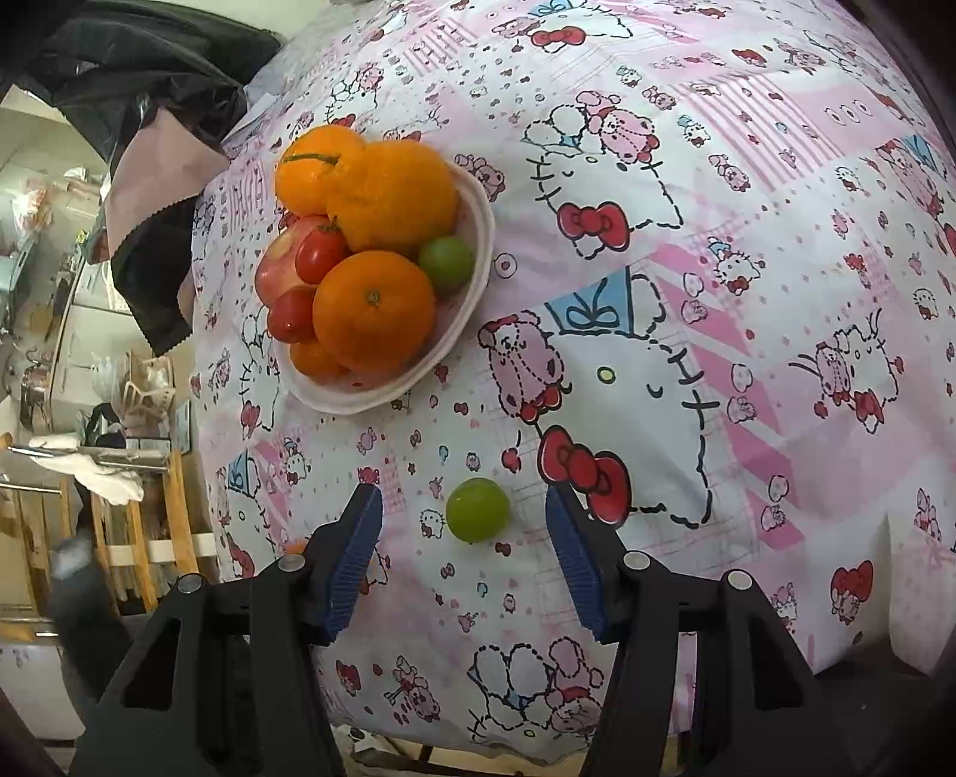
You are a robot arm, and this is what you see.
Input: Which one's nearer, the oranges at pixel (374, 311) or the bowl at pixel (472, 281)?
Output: The oranges, it seems.
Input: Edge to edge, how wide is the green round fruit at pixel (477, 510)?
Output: Somewhere near 1.4 in.
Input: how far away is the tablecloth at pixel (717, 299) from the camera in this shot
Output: 5.8 in.
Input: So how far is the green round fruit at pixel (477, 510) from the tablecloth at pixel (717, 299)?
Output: Just about 6.3 in.
